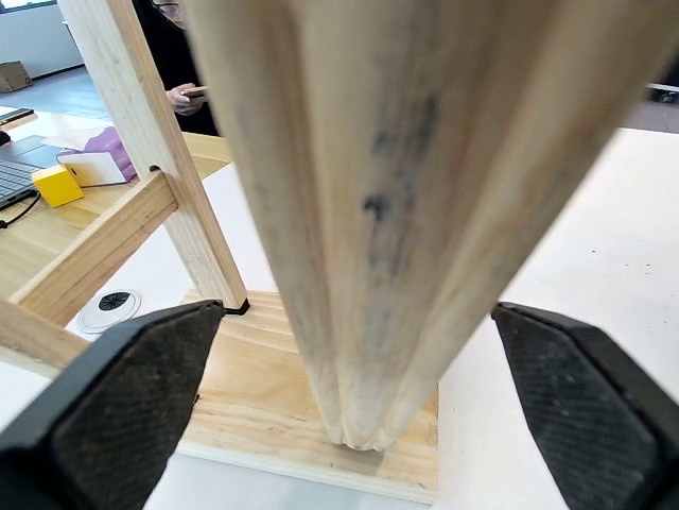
### Give me the depth of pixel 77,343. [meters]
0.136 m.

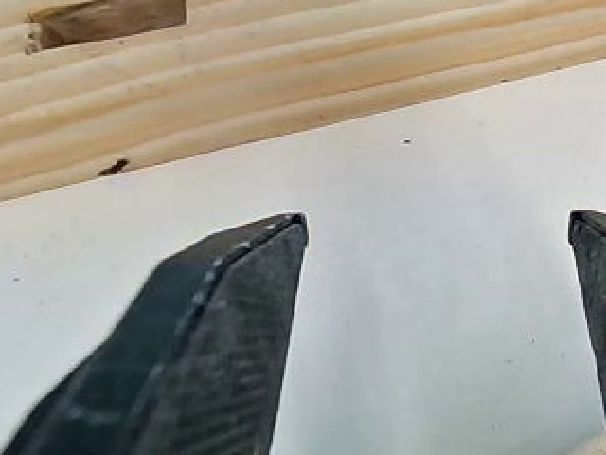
### Give me the depth of pixel 50,344. [meters]
0.142 m.

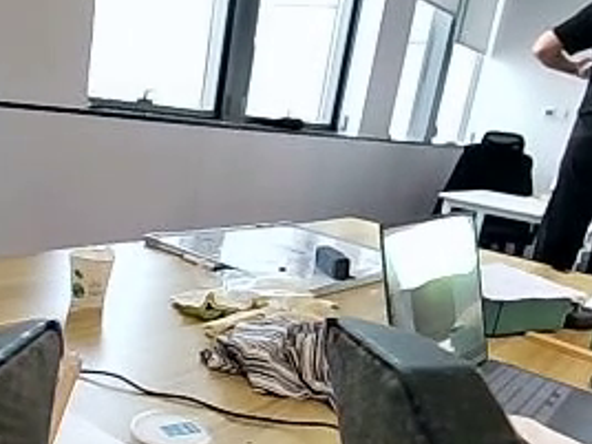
### Give me the depth of pixel 425,429. [meters]
0.068 m.

